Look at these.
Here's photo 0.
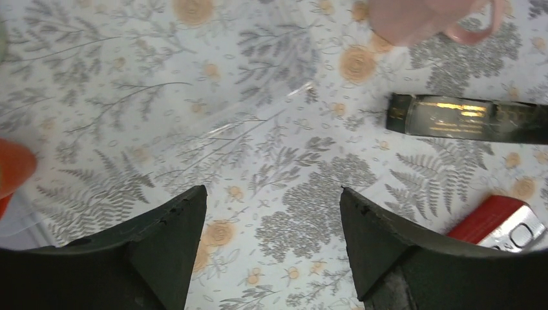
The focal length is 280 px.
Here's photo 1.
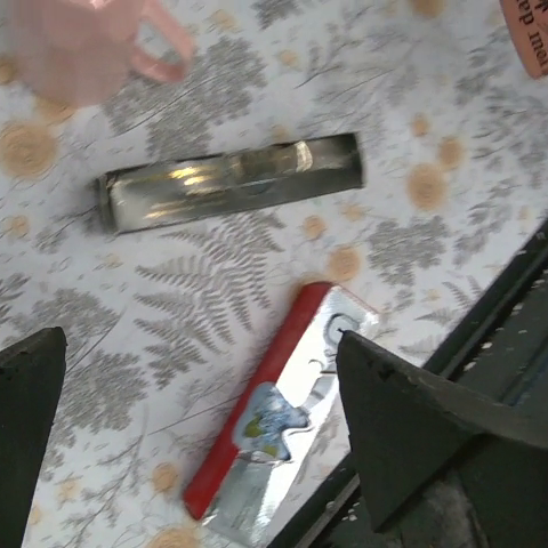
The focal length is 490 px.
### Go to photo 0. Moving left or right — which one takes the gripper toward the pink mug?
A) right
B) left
A) right

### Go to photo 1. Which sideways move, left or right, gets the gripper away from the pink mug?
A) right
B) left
A) right

